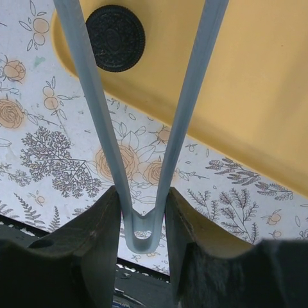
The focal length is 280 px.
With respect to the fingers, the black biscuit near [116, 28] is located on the left.
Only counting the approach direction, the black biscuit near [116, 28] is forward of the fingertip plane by 114 mm.
